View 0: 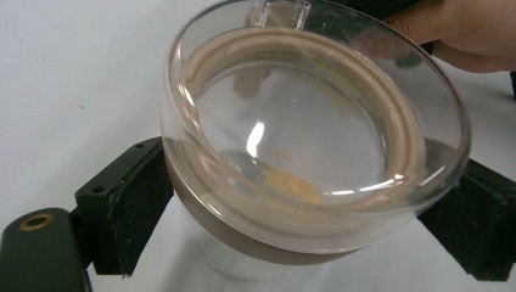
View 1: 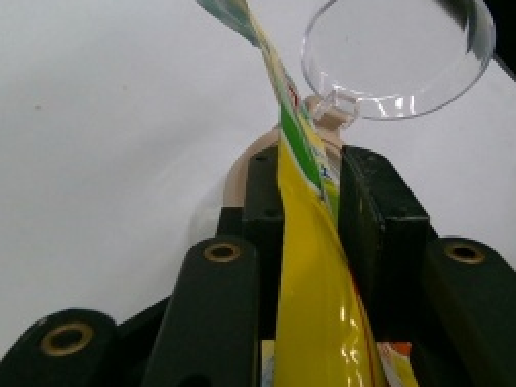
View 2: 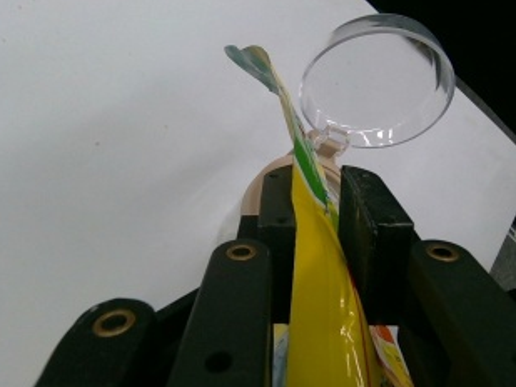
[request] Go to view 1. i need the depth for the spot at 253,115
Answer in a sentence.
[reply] The image puts the spot at 253,115 at a depth of 32.2 cm.
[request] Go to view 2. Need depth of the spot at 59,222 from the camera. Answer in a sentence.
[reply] The spot at 59,222 is at a depth of 25.9 cm.
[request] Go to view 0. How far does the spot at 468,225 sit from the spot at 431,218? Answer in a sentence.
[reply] As the crow flies, the spot at 431,218 to the spot at 468,225 is 1.2 cm.
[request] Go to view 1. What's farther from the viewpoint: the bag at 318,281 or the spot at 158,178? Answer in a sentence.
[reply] Seen from the camera, of the bag at 318,281 and the spot at 158,178 the further one is the spot at 158,178.
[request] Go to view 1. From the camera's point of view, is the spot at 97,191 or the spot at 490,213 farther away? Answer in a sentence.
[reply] For the spot at 490,213 versus the spot at 97,191, the deeper object is the spot at 490,213.
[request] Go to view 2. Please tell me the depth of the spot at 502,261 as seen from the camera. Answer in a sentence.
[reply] The image puts the spot at 502,261 at a depth of 125.6 cm.
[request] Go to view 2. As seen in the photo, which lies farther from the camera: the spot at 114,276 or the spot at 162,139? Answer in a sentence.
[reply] Out of the spot at 114,276 and the spot at 162,139, the one further from the camera is the spot at 162,139.
